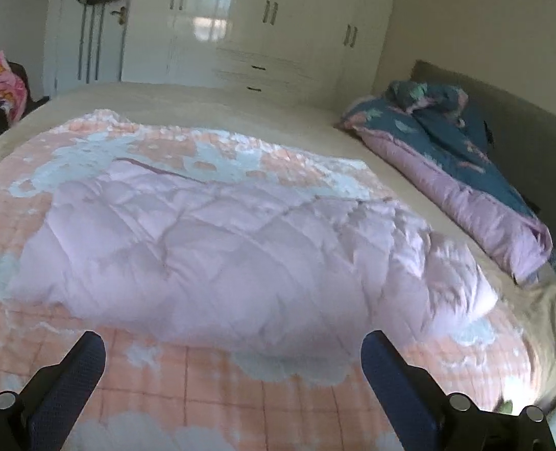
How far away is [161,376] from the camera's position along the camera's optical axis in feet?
0.832

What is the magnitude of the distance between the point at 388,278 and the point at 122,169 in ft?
1.264

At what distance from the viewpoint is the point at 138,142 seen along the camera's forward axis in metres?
0.728

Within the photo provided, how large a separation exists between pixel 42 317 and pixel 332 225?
35.9 cm

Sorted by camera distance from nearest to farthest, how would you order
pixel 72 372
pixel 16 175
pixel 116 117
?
pixel 72 372, pixel 16 175, pixel 116 117

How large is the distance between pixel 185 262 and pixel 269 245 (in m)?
0.085

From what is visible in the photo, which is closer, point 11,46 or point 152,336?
point 152,336

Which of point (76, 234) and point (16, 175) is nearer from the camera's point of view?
point (76, 234)

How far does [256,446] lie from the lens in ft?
0.750

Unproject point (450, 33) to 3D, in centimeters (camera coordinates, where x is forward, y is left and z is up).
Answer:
(186.7, -142.0, 152.0)

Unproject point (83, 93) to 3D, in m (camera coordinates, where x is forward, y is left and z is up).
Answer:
(1.150, 0.860, 0.635)

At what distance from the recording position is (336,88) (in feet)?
9.304

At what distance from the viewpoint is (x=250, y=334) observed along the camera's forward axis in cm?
25.9

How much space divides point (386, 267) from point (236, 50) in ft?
8.656

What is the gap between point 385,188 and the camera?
90.3 cm

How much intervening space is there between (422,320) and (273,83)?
2.739 m

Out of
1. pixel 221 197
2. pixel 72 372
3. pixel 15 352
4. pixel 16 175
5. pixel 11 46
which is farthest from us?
pixel 11 46

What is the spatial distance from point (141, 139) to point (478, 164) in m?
1.150

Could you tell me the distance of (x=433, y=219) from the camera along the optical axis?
0.825 m

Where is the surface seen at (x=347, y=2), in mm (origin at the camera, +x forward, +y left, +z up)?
(2360, -736, 2089)

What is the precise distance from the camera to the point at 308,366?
1.040 ft

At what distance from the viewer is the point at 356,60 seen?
270.9cm

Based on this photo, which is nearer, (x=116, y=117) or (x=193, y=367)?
(x=193, y=367)
